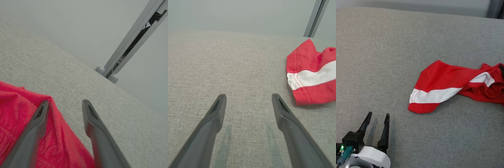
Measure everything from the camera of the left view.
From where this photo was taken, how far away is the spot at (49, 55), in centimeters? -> Somewhere near 20.8 centimeters.
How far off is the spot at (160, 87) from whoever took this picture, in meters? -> It's about 0.506 meters away.
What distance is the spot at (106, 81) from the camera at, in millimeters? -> It's 230 millimeters away.
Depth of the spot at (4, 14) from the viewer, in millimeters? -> 260 millimeters, roughly.
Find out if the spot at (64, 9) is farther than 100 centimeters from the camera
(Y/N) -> N
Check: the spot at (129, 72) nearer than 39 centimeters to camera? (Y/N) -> N
